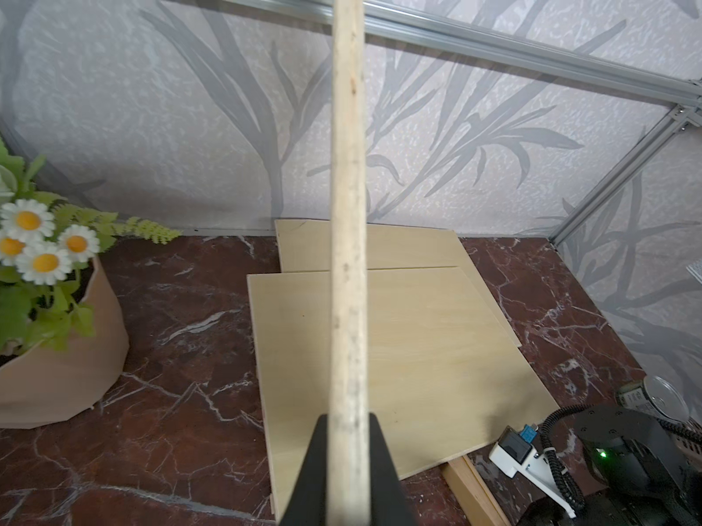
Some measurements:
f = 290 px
### distance camera the spot at column 554, row 244
approximately 88.8 centimetres

### How far into the scene is the spot at column 348, row 264, counting from the camera?
approximately 7.3 centimetres

### The spot at column 7, row 384 is it farther from camera than the spot at column 270, row 162? Yes or no?
no

### Of the spot at column 448, row 158 and the spot at column 218, row 303, which one is farther from the camera?
the spot at column 448, row 158

### Can you tell how far the spot at column 19, row 180 is from the camera?
approximately 21.8 centimetres

### Judging from the image, how far is the spot at column 218, row 303 from the spot at column 19, row 180?
approximately 31.8 centimetres

### what is distance between the spot at column 448, row 158 and the spot at column 270, row 162
approximately 36.1 centimetres

